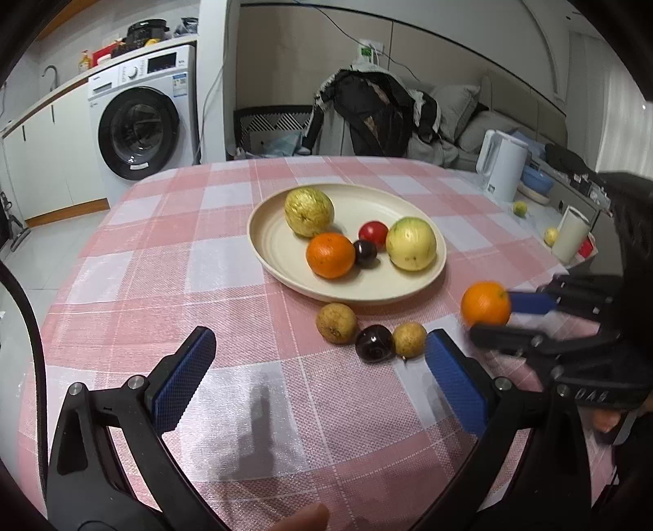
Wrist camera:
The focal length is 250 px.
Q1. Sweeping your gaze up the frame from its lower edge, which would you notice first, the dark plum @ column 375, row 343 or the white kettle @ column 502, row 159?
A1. The dark plum

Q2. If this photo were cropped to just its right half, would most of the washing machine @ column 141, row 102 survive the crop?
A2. No

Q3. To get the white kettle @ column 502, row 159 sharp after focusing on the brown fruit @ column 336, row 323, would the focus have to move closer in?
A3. No

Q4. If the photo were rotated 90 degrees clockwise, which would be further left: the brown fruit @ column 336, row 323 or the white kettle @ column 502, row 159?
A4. The brown fruit

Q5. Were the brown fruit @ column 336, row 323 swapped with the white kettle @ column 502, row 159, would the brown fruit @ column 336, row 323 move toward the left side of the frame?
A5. No

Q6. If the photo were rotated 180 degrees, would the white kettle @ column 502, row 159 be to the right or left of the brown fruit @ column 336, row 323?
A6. Left

